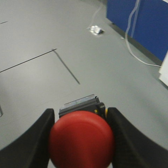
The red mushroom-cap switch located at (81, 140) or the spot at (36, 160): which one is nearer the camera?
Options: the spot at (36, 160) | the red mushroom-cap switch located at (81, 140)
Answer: the spot at (36, 160)
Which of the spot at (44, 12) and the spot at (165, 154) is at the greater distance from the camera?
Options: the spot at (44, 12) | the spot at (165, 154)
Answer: the spot at (44, 12)
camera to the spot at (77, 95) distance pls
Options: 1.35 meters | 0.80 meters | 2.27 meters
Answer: 1.35 meters
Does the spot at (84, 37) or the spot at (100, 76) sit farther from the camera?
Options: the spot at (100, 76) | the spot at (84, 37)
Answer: the spot at (84, 37)
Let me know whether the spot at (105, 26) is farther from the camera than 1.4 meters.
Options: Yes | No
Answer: Yes
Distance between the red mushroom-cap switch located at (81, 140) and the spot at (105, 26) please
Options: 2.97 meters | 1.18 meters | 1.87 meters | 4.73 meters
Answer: 1.87 meters
